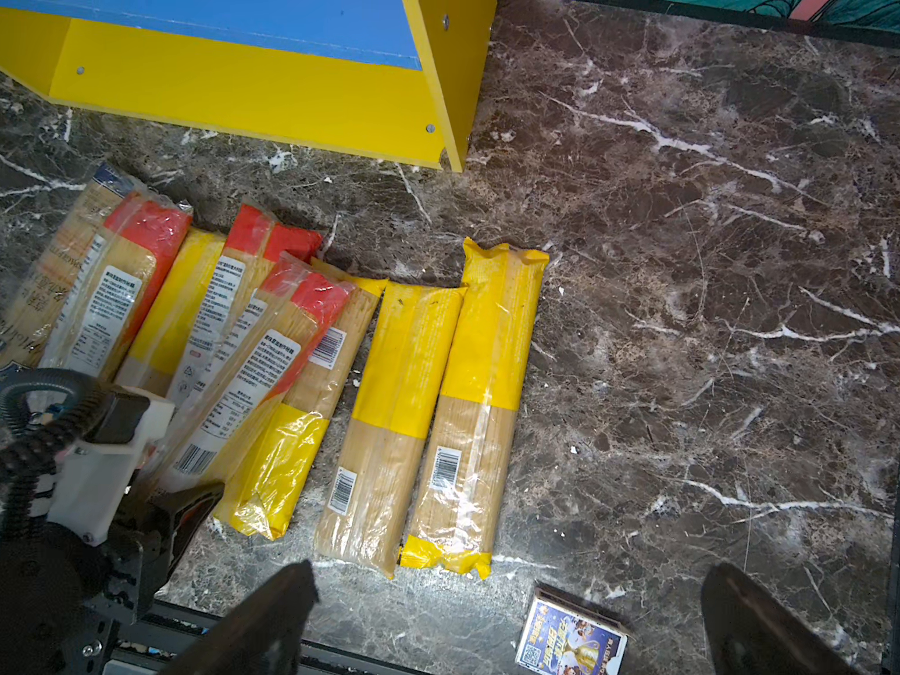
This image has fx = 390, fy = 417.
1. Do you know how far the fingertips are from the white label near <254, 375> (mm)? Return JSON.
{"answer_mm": 361}
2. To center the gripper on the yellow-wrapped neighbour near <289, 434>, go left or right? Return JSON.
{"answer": "left"}
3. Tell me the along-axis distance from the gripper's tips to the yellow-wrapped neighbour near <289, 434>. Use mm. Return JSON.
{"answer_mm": 254}
